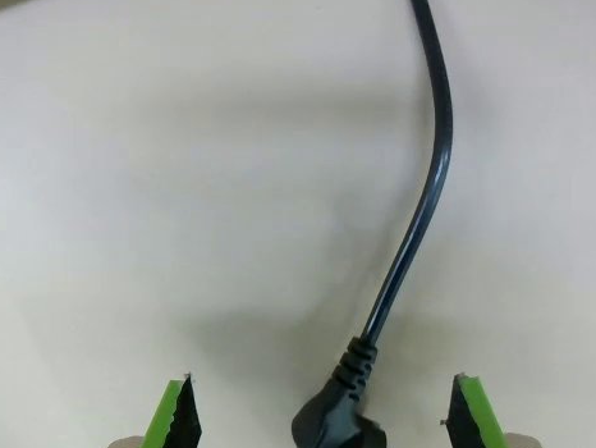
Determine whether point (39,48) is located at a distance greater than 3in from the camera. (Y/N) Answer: Y
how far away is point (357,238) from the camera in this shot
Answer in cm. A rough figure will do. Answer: 18
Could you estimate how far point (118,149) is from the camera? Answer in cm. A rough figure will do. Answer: 19
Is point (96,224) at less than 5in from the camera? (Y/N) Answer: N
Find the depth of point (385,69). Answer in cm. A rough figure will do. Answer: 17
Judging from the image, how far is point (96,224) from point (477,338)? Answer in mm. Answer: 178
